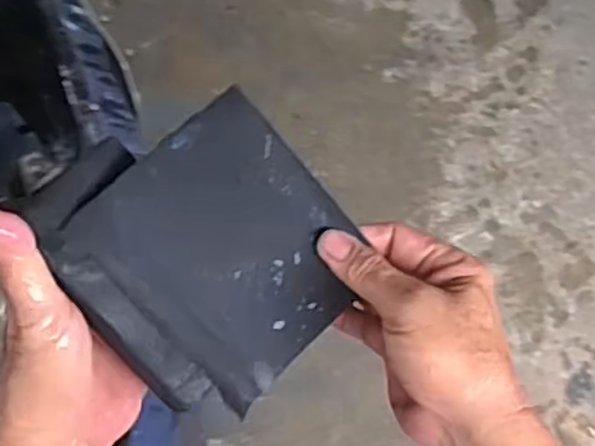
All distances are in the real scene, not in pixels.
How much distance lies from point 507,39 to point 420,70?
30.8 cm

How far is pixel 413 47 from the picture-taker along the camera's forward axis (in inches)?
82.69

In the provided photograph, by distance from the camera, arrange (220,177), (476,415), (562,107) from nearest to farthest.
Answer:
(476,415) → (220,177) → (562,107)

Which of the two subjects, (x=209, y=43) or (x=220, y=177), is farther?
(x=209, y=43)

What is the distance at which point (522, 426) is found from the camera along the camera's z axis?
0.345m

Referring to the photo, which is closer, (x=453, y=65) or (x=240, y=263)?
(x=240, y=263)

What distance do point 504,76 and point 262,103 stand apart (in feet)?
2.213

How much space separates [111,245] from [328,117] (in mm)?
1640

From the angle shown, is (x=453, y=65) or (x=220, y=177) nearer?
(x=220, y=177)

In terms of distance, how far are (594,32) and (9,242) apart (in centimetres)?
217.4

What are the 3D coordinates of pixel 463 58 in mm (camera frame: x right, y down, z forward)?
(469, -463, 2099)

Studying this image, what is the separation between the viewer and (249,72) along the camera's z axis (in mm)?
2020

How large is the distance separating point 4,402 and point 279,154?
183 millimetres

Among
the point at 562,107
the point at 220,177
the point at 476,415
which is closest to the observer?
the point at 476,415

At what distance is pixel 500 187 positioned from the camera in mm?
1811

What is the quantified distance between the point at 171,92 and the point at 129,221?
5.685 ft

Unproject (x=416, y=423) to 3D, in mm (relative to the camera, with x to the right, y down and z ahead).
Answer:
(61, 103, 384)

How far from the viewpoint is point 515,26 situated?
2.194 meters

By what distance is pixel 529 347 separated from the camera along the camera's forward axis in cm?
160.7

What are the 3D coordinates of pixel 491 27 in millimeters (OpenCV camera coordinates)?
(568, -573, 2184)

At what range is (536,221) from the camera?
1.791 m

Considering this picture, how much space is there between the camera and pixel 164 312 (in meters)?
0.387

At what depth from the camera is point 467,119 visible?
77.82 inches
